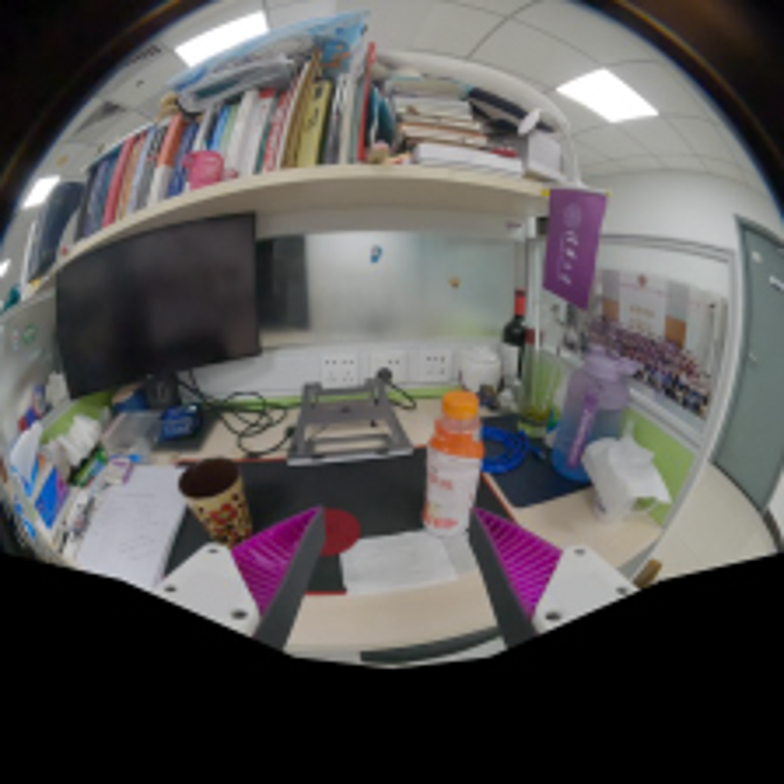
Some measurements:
Prompt: Which side of the purple banner, left or right, should a spoon go if it must sit between the purple banner and the orange cap near (456, 404) in the picture?
Response: left

Prompt: To stop the orange cap near (456, 404) from being pushed sideways into the brown patterned cup, which side of the orange cap near (456, 404) should a stopper go on, right or left, as the camera sees it?
Response: left

Prompt: If a flashlight at the purple banner were aimed straight at the brown patterned cup, which way across the photo would its beam point, right or left?
Response: left

Prompt: If this photo were turned upside down, which would then appear lower in it: the brown patterned cup or the dark monitor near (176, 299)?
Response: the dark monitor

Prompt: Suppose a detector swapped the horizontal pixel positions of the bottle near (456, 449) and the dark monitor, with x growing rightward. Would the x-value it gives the bottle near (456, 449) be too small or too large?
Response: too small

Prompt: A person stands in front of the camera, facing it. Which of their hands, right or left, is nearer to the dark monitor?
Response: right

